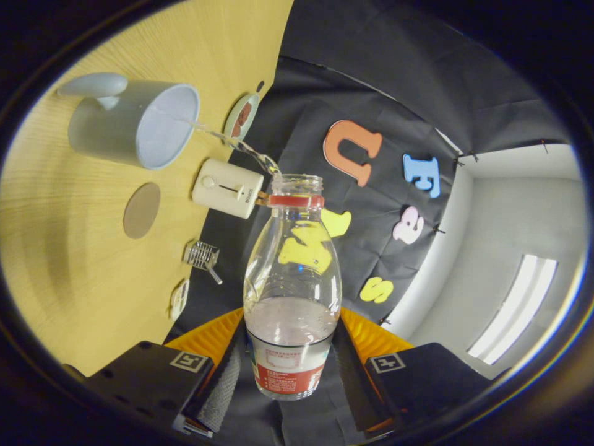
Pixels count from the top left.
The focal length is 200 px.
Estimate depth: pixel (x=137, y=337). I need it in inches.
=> About 11.3 in
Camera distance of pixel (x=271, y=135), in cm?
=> About 78.1 cm
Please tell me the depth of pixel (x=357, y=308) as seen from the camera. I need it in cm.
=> About 118.2 cm
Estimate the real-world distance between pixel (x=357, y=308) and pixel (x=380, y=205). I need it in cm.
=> About 76.0 cm
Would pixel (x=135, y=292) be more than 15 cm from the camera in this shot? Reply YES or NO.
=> YES
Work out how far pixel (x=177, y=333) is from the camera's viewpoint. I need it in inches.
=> About 34.7 in
